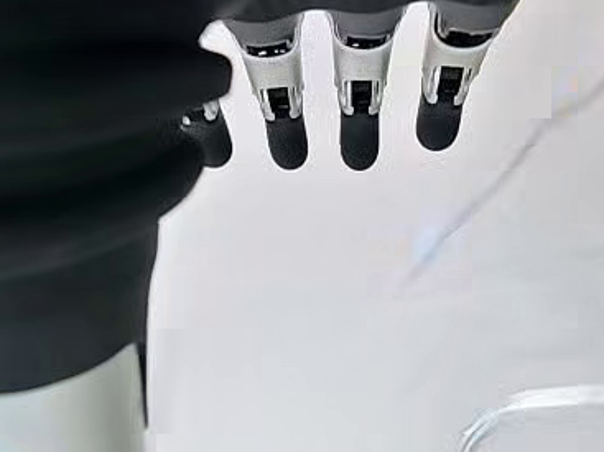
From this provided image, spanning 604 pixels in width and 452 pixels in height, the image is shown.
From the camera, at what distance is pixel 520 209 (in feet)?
1.878

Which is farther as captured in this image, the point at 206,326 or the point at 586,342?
the point at 206,326

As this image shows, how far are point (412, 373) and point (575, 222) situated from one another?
0.275 m

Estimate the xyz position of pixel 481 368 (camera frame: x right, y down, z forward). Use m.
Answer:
(0.221, 0.176, 0.625)

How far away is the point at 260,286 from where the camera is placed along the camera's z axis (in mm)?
731

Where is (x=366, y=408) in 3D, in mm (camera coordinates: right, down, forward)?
(87, 247, 699)

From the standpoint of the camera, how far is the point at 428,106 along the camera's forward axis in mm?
185

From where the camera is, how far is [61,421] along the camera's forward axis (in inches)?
2.56

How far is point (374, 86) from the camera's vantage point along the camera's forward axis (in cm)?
16.3

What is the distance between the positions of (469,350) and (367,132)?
0.522 m

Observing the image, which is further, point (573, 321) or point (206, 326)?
point (206, 326)

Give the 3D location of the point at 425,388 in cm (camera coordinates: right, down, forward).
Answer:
(15.9, 21.0, 65.9)

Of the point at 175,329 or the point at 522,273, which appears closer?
the point at 522,273

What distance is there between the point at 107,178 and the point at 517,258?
59.3 cm

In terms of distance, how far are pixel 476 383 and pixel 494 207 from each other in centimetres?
22.2

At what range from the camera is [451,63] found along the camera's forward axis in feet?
0.511

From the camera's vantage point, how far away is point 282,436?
0.759m

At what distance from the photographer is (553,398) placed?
1.953 ft

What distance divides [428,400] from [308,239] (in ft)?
0.855

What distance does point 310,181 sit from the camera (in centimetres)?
67.6

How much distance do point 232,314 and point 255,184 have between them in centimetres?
19.4
